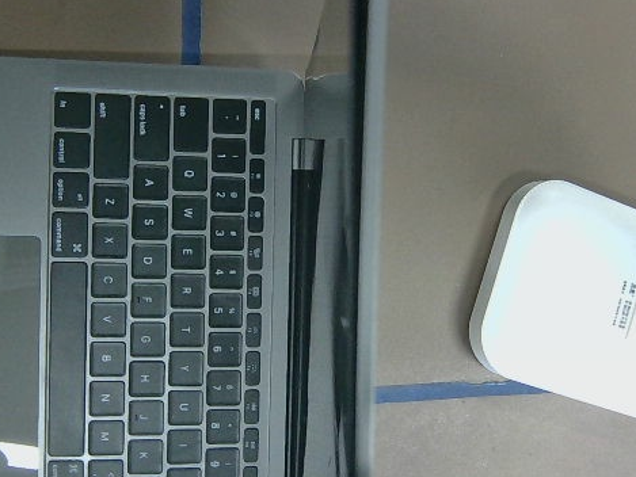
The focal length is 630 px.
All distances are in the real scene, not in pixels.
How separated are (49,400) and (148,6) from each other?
20.5 cm

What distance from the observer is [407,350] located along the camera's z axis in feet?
1.195

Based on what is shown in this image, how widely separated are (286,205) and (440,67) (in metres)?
0.121

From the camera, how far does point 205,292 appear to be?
12.94 inches

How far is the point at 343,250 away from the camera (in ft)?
0.431

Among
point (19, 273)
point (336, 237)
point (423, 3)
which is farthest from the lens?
point (423, 3)

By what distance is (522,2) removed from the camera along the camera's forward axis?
37.6 cm

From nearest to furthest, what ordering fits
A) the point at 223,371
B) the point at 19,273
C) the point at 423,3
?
the point at 19,273 < the point at 223,371 < the point at 423,3

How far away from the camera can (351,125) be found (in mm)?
122

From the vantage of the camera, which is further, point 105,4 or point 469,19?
point 469,19

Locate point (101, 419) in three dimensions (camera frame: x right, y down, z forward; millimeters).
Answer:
(-110, 92, 318)

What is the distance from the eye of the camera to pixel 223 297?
331 mm

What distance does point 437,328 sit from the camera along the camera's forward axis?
0.369m

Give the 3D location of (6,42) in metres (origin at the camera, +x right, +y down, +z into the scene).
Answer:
(-0.151, -0.095, 0.302)

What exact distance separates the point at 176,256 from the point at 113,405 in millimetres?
82

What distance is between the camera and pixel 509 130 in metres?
0.376

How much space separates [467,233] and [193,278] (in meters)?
0.160

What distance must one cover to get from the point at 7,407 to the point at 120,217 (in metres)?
0.107

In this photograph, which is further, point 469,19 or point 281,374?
point 469,19

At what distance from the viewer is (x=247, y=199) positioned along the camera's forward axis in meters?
0.333

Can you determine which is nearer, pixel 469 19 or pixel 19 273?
pixel 19 273

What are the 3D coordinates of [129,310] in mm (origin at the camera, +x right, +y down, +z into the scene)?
(-96, 37, 320)

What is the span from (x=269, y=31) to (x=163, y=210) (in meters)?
0.111
